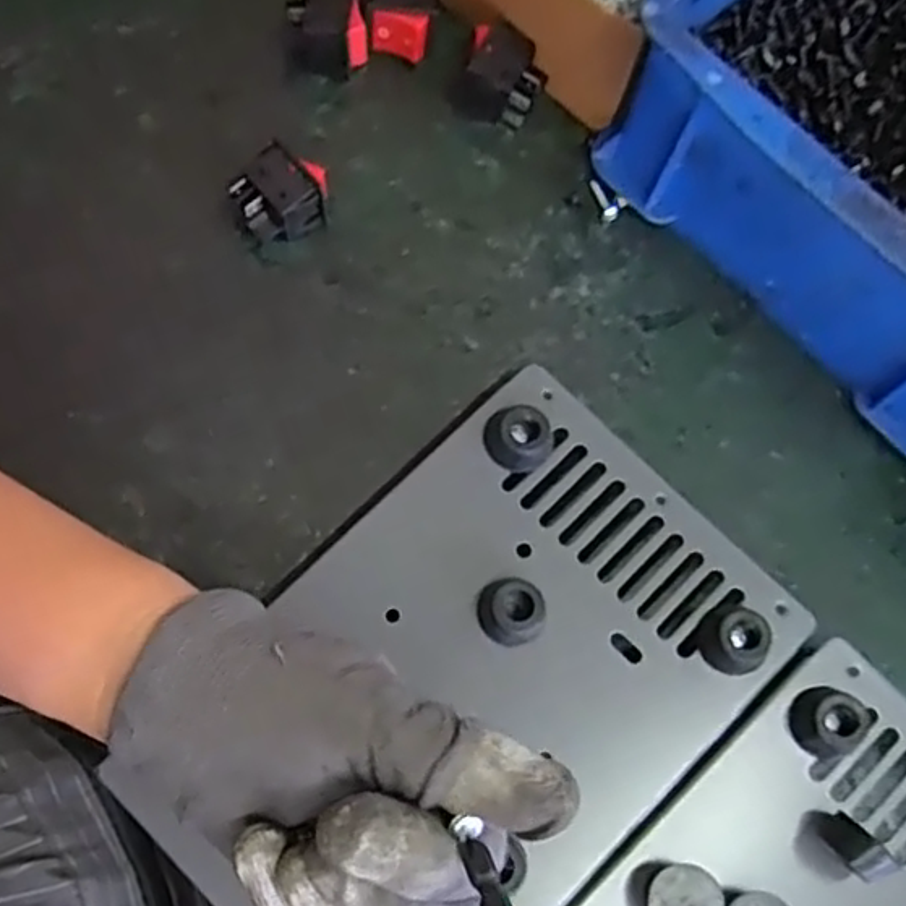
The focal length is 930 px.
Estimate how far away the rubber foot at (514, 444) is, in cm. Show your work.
Endpoints: (518, 404), (518, 476)
Real size ≈ 2.8 cm
Size in pixels = 476 − 404 = 72 px
Depth = focal length × real size ÷ size in pixels = 930 × 2.8 ÷ 72 = 36.2 cm
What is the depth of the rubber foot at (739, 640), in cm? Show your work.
Endpoints: (696, 640), (772, 640)
Real size ≈ 2.8 cm
Size in pixels = 772 − 696 = 76 px
Depth = focal length × real size ÷ size in pixels = 930 × 2.8 ÷ 76 = 34.3 cm
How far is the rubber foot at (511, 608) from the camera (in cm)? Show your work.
Endpoints: (510, 577), (510, 648)
Real size ≈ 2.6 cm
Size in pixels = 648 − 577 = 71 px
Depth = focal length × real size ÷ size in pixels = 930 × 2.6 ÷ 71 = 34.1 cm
